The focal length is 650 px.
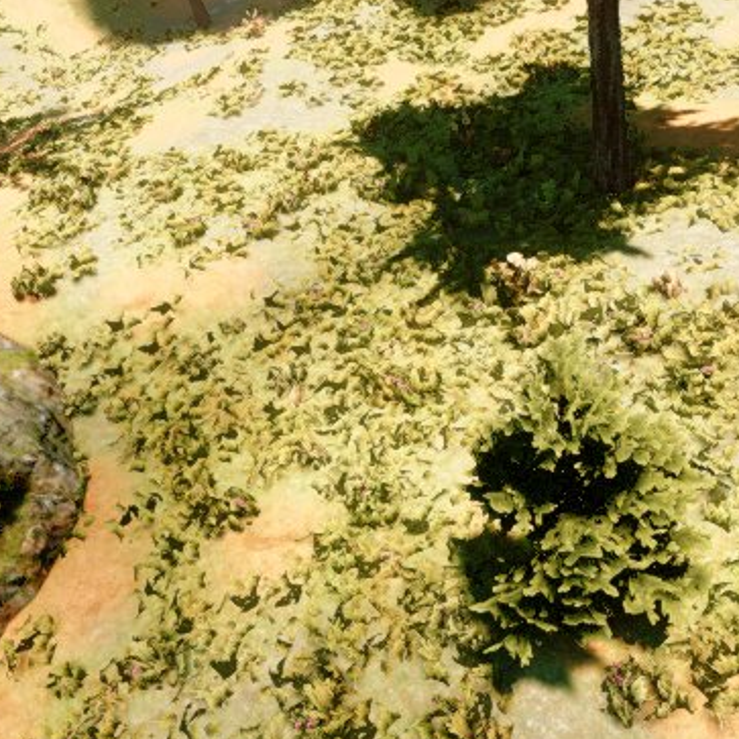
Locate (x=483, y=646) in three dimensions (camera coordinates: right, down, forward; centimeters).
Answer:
(114, 278, 652)

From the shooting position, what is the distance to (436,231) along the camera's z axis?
11.3 m

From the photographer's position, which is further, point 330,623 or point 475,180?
point 475,180

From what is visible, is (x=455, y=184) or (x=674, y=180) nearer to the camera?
(x=674, y=180)

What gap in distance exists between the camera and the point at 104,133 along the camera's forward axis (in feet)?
48.4

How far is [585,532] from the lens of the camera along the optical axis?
4.30 m

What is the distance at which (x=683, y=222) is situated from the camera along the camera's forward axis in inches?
390

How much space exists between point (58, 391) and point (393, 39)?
12.3m

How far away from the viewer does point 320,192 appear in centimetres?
1264

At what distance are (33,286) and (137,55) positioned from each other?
45.5 feet

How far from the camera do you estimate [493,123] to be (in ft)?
44.9

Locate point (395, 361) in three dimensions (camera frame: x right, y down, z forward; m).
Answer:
(0.39, -0.12, 9.77)

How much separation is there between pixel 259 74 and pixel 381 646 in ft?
45.5

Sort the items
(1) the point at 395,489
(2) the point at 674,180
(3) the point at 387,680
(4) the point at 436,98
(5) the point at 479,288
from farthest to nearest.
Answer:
(4) the point at 436,98 → (2) the point at 674,180 → (5) the point at 479,288 → (1) the point at 395,489 → (3) the point at 387,680

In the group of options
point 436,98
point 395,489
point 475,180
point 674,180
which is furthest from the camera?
point 436,98

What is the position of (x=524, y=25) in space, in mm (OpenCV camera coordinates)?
(3868, -8616, 16458)

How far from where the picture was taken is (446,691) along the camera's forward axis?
640cm

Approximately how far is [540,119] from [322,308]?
6.77 meters

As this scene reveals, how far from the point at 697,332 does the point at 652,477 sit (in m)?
4.52

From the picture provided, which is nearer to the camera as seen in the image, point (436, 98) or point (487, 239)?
point (487, 239)

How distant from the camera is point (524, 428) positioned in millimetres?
3925

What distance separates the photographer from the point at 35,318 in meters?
11.0

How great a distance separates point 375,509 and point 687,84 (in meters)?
11.5
